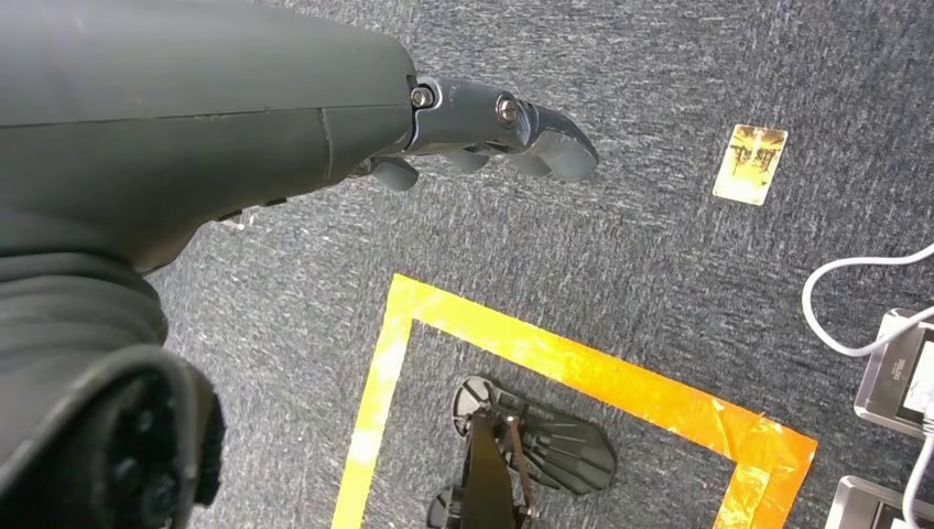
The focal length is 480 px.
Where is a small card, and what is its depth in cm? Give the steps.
Location: (751, 164)
Endpoints: (736, 201), (762, 127)
Apparent size = sqrt((762 - 736)^2 + (201 - 127)^2) = 78 px
True size: about 8.2 cm
Depth = focal length * true size / apparent size = 480 * 8.2 / 78 = 50.5 cm
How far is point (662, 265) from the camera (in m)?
0.544
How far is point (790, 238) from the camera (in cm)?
49.2
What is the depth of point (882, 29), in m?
0.463
